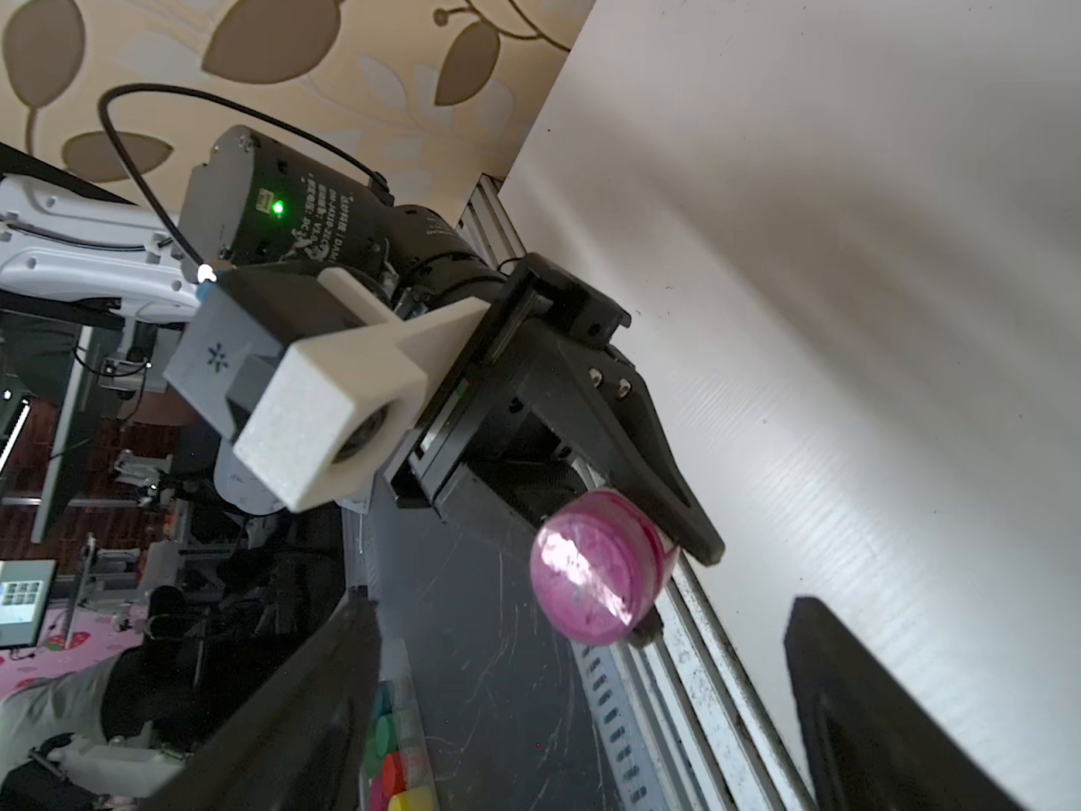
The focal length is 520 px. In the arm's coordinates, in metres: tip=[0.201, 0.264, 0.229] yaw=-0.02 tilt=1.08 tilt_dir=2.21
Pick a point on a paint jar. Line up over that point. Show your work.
Paint jar: pixel (603, 561)
Where the gripper would land: (948, 572)
Error right in the picture ≈ -0.021 m
Error up in the picture ≈ 0.010 m
Picture right, in the arm's axes = (cos(yaw), sin(yaw)) = (cos(-0.02), sin(-0.02)) = (1.000, -0.020)
Picture up, in the arm's axes = (-sin(yaw), cos(yaw)) = (0.020, 1.000)
Move = error right × picture right + error up × picture up = -0.021 × (1.000, -0.020) + 0.010 × (0.020, 1.000) = (-0.021, 0.010) m
New position = tip + move = (0.201, 0.264) + (-0.021, 0.010) = (0.180, 0.274) m
Length of the move = √((-0.021)² + 0.010²) = 0.023 m
Lined up to begin with (within 0.02 m)? 0.023 ≥ 0.02, so no
